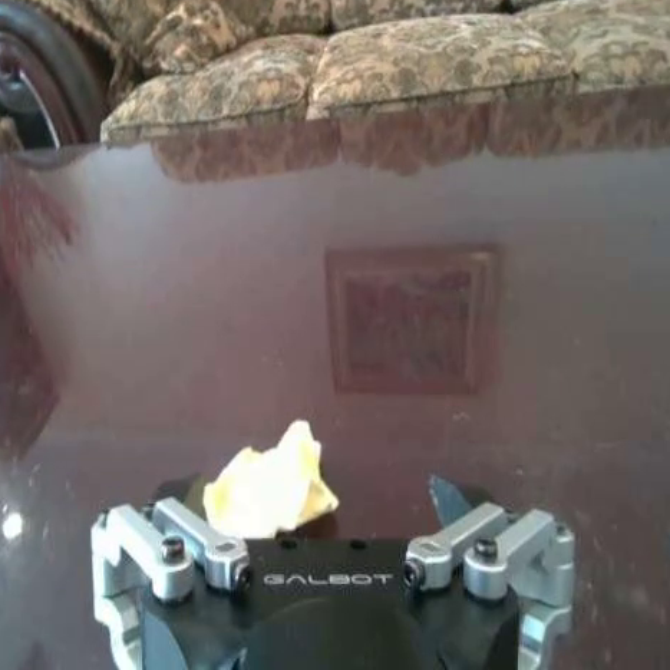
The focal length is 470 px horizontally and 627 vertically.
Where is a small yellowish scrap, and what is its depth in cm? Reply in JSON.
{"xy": [273, 484], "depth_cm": 23.1}
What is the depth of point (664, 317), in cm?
31.1
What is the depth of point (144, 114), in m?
1.135
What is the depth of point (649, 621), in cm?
19.0
